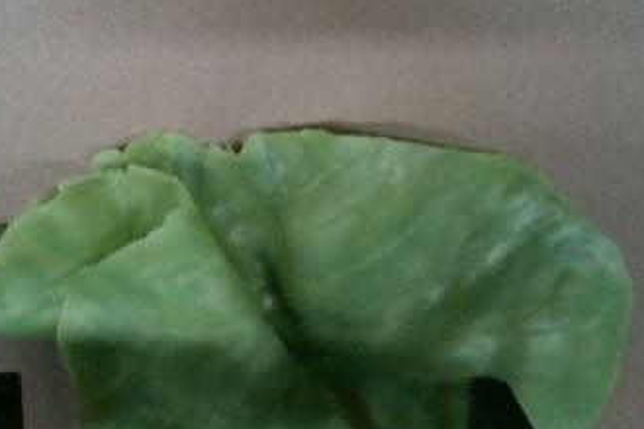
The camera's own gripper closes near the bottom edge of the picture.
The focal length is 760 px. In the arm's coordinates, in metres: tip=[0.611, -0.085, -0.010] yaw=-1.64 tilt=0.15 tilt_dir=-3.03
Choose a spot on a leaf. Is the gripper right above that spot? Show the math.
Leaf: at (308, 337)
Where the gripper would land: (246, 416)
Gap right in the picture ≈ 0.013 m
Gap up in the picture ≈ 0.025 m
Picture right, in the arm's axes = (cos(yaw), sin(yaw)) = (cos(-1.64), sin(-1.64)) = (-0.069, -0.998)
Picture up, in the arm's axes = (-sin(yaw), cos(yaw)) = (0.998, -0.069)
Move = gap right × picture right + gap up × picture up = 0.013 × (-0.069, -0.998) + 0.025 × (0.998, -0.069) = (0.024, -0.015) m
Goal = tip + move = (0.611, -0.085) + (0.024, -0.015) = (0.635, -0.100) m
Length of the move = √(0.024² + (-0.015)²) = 0.028 m
Lined up (within 0.02 m)? 0.028 ≥ 0.02, so no
